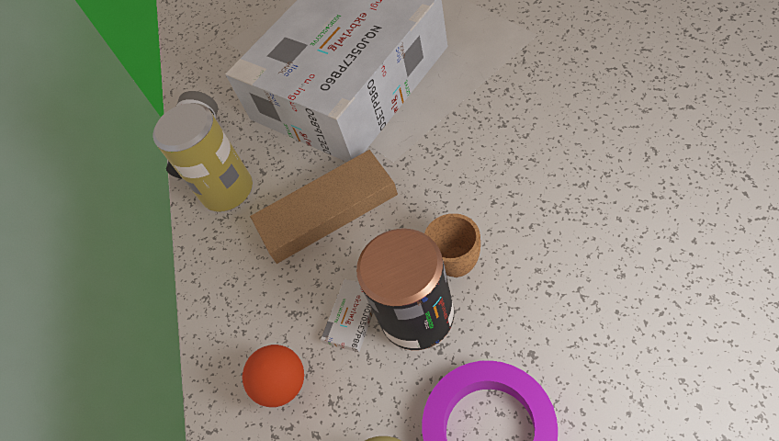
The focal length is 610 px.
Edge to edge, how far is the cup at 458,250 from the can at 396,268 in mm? 6 mm.
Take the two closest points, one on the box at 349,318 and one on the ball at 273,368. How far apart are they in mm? 29 mm.
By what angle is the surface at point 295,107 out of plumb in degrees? 1 deg.
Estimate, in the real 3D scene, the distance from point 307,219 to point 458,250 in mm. 167 mm.
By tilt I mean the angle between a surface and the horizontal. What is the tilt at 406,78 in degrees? 90 deg.
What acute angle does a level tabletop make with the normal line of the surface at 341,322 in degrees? 90 deg.
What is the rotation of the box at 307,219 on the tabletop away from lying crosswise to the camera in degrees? 29 deg.
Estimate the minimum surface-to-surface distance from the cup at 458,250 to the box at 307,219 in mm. 85 mm.
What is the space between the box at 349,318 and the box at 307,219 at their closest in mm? 65 mm.
